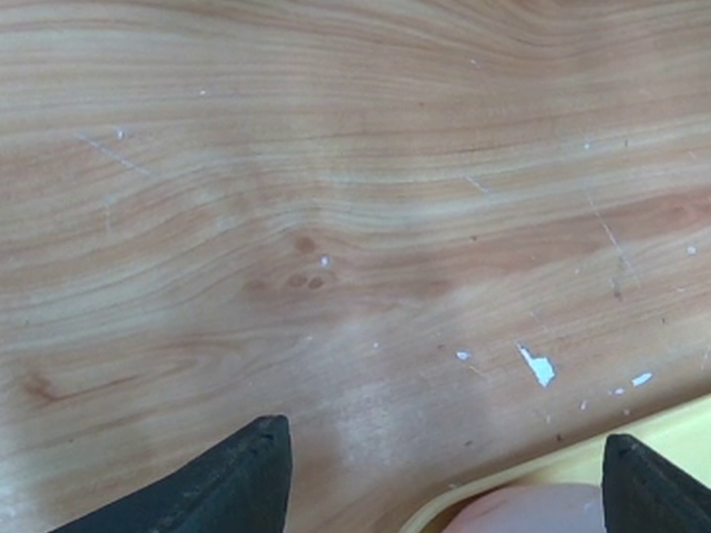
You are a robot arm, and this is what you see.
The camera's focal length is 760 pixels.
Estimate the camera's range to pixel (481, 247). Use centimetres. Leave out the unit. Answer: 24.1
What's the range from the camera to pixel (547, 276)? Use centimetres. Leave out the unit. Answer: 24.7
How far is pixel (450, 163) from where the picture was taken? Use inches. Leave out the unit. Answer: 9.6
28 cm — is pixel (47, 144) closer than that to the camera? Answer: Yes.
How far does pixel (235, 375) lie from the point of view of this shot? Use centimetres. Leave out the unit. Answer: 20.9
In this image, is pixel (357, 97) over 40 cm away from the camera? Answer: No.
